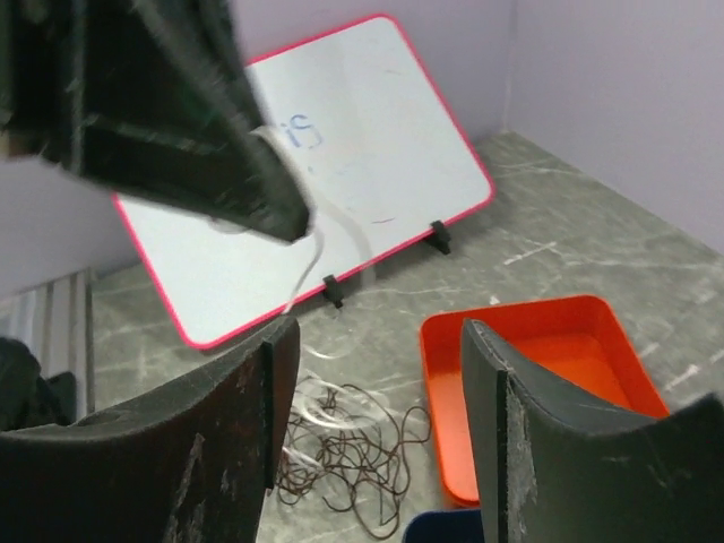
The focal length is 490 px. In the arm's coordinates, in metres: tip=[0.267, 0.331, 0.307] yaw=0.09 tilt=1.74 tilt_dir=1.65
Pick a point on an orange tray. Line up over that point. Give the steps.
Orange tray: at (563, 330)
Spot straight below the gripper: below the picture
Error right in the picture ~ 0.155 m
Error up in the picture ~ 0.249 m
Picture right, in the arm's axes = (cos(yaw), sin(yaw)) = (cos(0.09), sin(0.09)) = (0.996, 0.090)
Picture up, in the arm's axes = (-sin(yaw), cos(yaw)) = (-0.090, 0.996)
Move = error right * picture right + error up * picture up = 0.155 * (0.996, 0.090) + 0.249 * (-0.090, 0.996) = (0.132, 0.262) m
Goal = tip + move = (0.267, 0.331) + (0.132, 0.262) = (0.399, 0.593) m
Length of the move = sqrt(0.132**2 + 0.262**2) = 0.293 m
Lined up before the move (within 0.02 m)? 0.293 >= 0.02, so no
